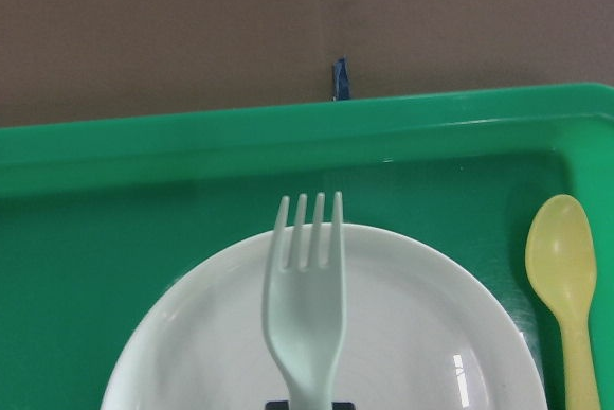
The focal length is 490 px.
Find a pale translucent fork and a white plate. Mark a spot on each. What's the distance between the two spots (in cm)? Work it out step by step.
Pale translucent fork: at (304, 283), depth ~ 15.3 cm
White plate: at (434, 349), depth ~ 21.0 cm
Offset in the image plane ~ 7.2 cm
Depth offset = 21.0 - 15.3 = 5.7 cm
Straight-line distance = sqrt(offset in the image plane**2 + depth offset**2) = sqrt(7.2**2 + 5.7**2) = 9.2 cm
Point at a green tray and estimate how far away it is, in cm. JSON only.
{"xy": [71, 223], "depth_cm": 20.9}
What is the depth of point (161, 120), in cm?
17.7
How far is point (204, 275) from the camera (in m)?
0.195
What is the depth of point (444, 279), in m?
0.203
